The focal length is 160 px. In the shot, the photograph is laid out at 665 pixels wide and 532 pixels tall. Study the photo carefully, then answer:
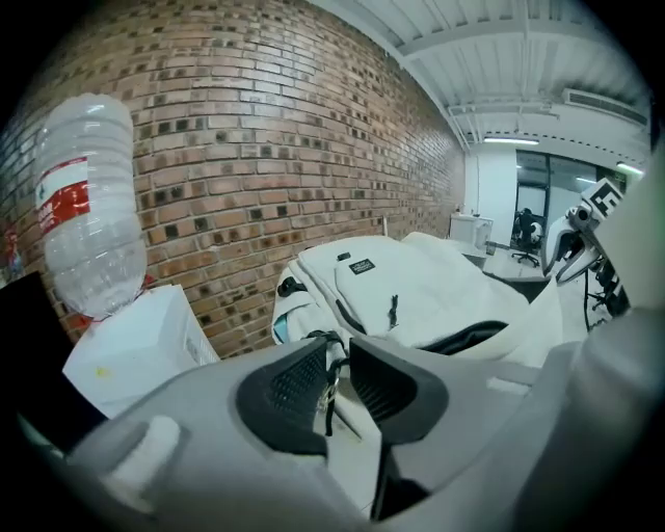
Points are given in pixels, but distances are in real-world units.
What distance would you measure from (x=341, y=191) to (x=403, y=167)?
0.75m

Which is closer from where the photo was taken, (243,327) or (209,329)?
(209,329)

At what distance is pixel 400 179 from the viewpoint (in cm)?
111.4

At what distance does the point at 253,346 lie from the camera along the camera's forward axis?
661 millimetres

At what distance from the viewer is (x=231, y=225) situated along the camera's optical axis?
50.3 cm

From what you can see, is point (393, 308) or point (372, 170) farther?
point (372, 170)

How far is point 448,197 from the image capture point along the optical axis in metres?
2.18

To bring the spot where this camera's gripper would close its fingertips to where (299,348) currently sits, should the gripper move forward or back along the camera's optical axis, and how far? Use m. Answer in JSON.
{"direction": "back", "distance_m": 0.024}

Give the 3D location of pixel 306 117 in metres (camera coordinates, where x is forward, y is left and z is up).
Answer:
(0.550, 0.125, 0.640)

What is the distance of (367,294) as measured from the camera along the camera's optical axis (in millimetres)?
224

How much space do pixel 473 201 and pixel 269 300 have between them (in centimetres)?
483.2

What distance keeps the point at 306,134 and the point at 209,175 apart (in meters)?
0.43

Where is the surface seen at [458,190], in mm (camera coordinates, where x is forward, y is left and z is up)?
(2745, -2723, 1558)

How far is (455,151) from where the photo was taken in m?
2.27

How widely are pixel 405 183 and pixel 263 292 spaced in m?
1.32

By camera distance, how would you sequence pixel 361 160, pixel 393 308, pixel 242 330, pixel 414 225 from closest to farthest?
pixel 393 308, pixel 242 330, pixel 361 160, pixel 414 225

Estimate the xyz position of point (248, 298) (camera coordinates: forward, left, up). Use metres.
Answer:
(0.608, 0.360, -0.156)

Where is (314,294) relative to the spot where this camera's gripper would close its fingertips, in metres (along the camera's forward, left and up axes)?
(0.136, 0.040, 0.001)

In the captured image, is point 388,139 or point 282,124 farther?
point 388,139

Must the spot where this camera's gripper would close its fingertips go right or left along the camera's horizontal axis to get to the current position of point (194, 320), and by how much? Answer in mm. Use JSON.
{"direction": "left", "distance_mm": 435}

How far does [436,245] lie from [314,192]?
0.57 m

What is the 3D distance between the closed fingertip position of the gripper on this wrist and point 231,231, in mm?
575

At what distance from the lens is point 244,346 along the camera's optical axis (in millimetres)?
633

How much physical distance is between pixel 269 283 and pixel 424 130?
80.72 inches

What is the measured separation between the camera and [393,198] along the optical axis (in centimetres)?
110.2

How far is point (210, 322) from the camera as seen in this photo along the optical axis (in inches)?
20.27

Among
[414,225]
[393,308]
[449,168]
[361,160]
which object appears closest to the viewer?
[393,308]
